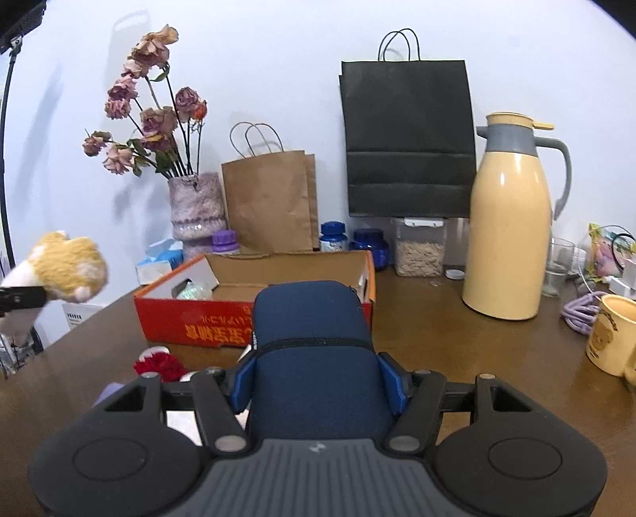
Q1. Camera distance of pixel [371, 364]? [centimetres]
A1. 11.9 centimeters, roughly.

Q2. Distance between the red fabric rose at [161, 364] and the red cardboard box at [207, 318] please
[centimetres]
A2. Around 8.8 centimeters.

Q3. Distance between pixel [451, 209] and pixel [379, 340] please
[centimetres]
A3. About 30.2 centimeters, straight-line.

Q4. Between the red fabric rose at [161, 364] and pixel [92, 161], which is further from where the shot was taken?
A4. Pixel [92, 161] sits farther back.

